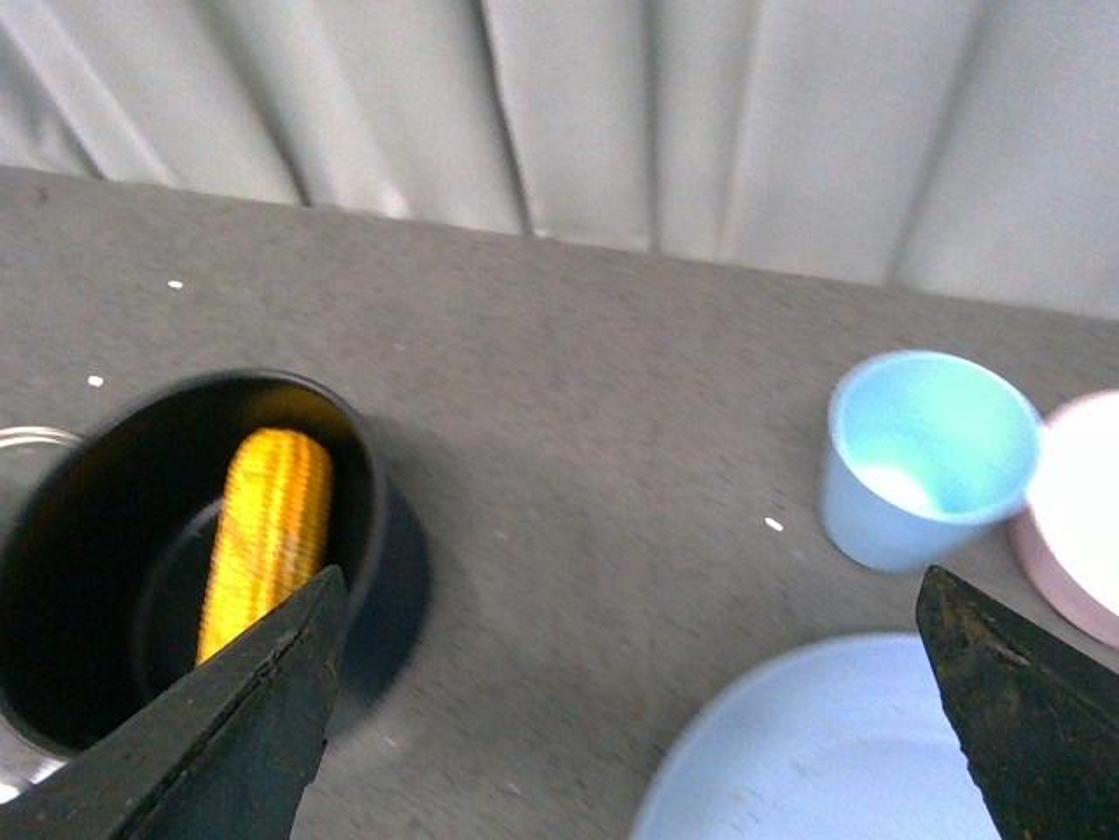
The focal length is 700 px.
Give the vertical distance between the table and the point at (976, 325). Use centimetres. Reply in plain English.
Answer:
It's 0.0 cm up.
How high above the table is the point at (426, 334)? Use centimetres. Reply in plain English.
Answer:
It's 0.0 cm up.
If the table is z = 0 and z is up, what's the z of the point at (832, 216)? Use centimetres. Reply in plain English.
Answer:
It's 4.6 cm up.
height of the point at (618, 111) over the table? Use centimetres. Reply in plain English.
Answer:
It's 10.1 cm up.
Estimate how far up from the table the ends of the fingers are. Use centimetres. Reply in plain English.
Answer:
The drop is 23.1 cm.
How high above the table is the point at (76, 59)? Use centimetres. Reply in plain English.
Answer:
Its height is 11.7 cm.
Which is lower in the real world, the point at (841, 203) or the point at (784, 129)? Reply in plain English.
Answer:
The point at (841, 203) is lower.
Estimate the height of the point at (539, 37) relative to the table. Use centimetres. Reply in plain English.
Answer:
Its height is 15.0 cm.
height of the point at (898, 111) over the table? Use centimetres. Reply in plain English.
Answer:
Its height is 11.4 cm.
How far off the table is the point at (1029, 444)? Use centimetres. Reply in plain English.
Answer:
It's 7.7 cm up.
